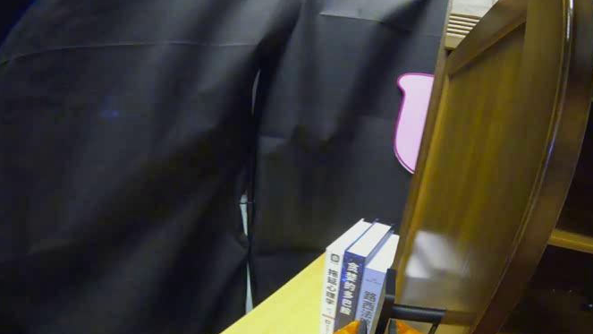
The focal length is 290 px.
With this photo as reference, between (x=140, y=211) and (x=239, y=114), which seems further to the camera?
(x=239, y=114)

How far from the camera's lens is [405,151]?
0.670 meters

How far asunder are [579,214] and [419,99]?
1.568ft

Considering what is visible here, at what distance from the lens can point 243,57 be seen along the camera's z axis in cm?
55.7

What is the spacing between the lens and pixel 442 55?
0.298 metres

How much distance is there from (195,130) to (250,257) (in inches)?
17.36

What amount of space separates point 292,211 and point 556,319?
708 mm

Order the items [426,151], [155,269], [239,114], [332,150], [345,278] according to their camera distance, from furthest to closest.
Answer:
[332,150] → [239,114] → [155,269] → [345,278] → [426,151]

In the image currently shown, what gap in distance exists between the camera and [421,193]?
12.72 inches

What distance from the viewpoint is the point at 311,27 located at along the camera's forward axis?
64.5 cm

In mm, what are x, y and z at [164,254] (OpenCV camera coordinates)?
(-286, 187, 524)

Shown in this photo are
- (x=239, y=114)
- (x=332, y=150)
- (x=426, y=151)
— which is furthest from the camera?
(x=332, y=150)

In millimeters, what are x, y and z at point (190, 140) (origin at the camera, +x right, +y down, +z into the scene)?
(-206, -60, 521)

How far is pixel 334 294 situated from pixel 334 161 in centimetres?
37.3

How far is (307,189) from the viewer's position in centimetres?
73.0

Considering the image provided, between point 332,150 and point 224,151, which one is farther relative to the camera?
point 332,150

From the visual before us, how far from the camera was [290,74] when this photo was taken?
0.661 m

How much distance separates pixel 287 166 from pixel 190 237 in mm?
302

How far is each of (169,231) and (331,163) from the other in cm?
42.3

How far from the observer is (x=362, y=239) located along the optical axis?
46.2 centimetres

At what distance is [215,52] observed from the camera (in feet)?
1.683

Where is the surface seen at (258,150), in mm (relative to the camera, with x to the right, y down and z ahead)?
(-96, -45, 701)

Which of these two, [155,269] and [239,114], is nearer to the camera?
[155,269]
